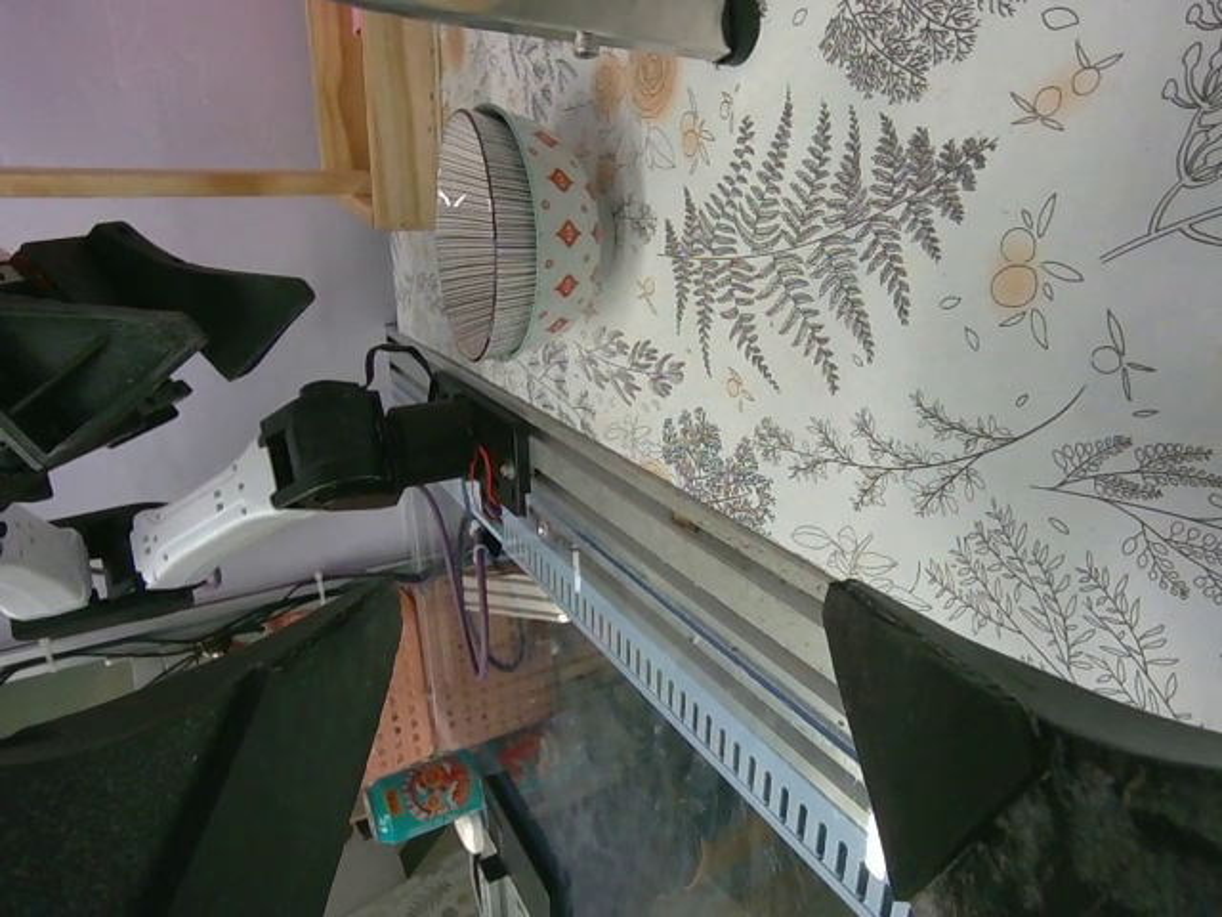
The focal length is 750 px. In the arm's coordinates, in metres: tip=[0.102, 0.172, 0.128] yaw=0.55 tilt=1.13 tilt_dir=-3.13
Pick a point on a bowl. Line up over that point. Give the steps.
Bowl: pixel (468, 276)
Spot straight below the gripper: (1008, 453)
Error right in the image ≈ -0.285 m
Error up in the image ≈ 0.017 m
Image right, in the arm's axes = (cos(yaw), sin(yaw)) = (cos(0.55), sin(0.55)) = (0.853, 0.523)
Image up, in the arm's axes = (-sin(yaw), cos(yaw)) = (-0.523, 0.853)
Move = error right × image right + error up × image up = -0.285 × (0.853, 0.523) + 0.017 × (-0.523, 0.853) = (-0.252, -0.135) m
Goal = tip + move = (0.102, 0.172) + (-0.252, -0.135) = (-0.150, 0.037) m
Distance to move = √((-0.252)² + (-0.135)²) = 0.286 m
Lined up before the move (within 0.02 m)? 0.286 ≥ 0.02, so no
